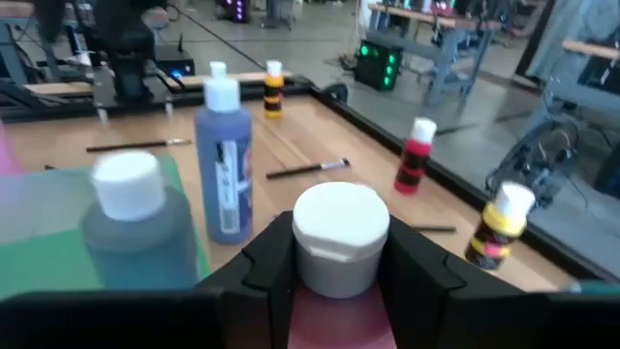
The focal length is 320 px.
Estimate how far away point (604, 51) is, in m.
2.159
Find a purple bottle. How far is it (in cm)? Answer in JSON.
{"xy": [223, 120], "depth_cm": 25.4}
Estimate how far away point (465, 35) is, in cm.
322.9
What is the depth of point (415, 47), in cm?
334.9
